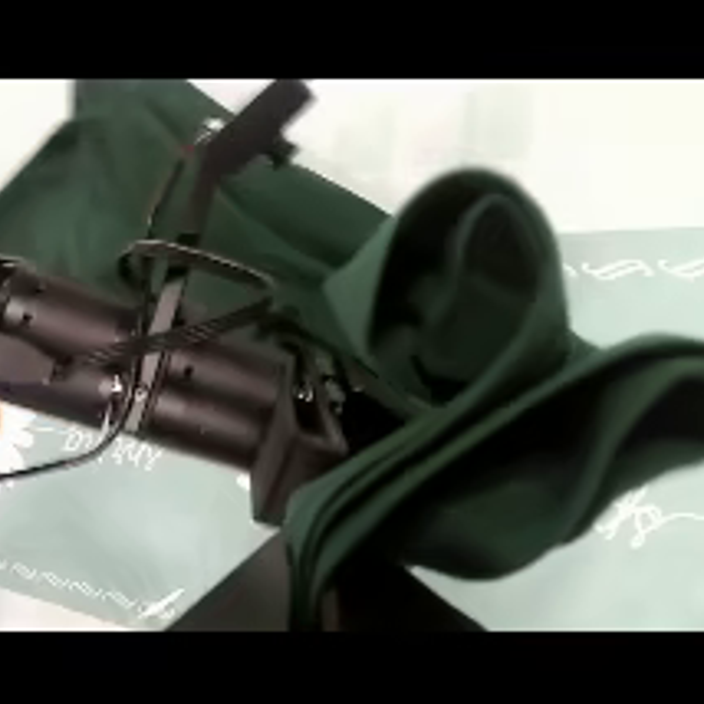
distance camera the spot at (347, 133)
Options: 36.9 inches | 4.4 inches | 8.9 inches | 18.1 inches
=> 18.1 inches
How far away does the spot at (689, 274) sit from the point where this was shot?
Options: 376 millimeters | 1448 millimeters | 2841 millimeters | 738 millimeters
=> 376 millimeters
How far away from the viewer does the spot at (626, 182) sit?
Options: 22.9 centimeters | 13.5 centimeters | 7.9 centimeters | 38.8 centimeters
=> 38.8 centimeters
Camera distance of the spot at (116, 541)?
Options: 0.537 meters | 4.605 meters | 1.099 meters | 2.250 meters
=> 0.537 meters
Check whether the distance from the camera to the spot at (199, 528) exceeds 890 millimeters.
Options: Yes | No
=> No
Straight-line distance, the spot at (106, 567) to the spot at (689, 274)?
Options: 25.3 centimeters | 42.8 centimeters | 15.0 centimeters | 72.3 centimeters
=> 42.8 centimeters
